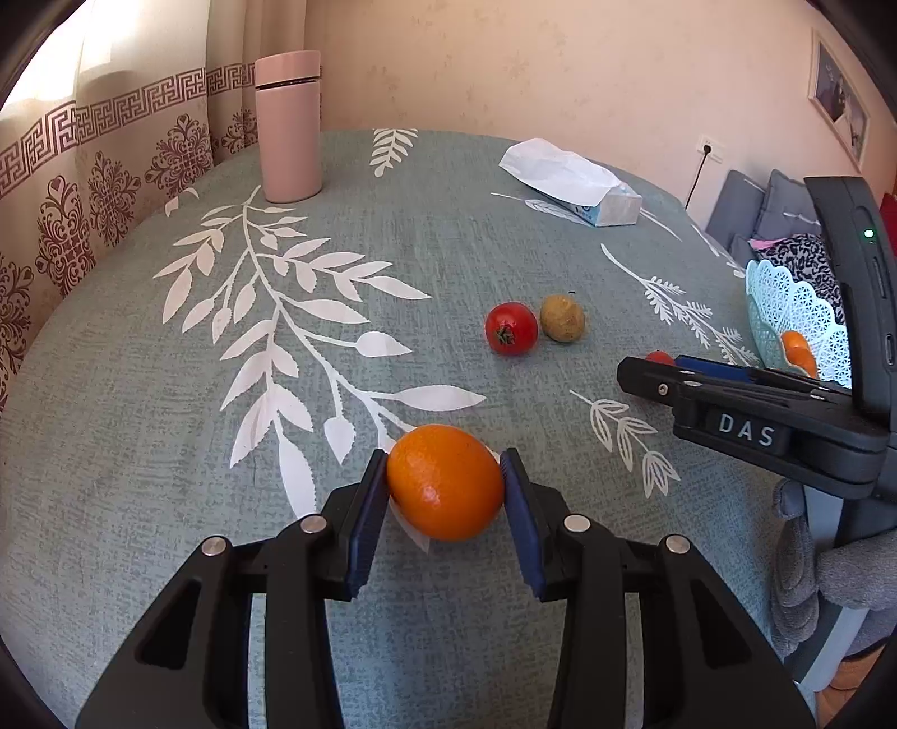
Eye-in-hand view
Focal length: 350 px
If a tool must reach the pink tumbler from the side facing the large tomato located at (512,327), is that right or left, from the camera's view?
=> right
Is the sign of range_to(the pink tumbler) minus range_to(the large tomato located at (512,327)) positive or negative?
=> positive
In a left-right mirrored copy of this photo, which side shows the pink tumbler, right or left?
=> right
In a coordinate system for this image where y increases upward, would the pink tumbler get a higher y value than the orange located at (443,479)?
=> yes
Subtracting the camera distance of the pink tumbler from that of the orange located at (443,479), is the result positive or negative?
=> negative
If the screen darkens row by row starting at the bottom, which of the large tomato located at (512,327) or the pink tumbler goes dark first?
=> the large tomato
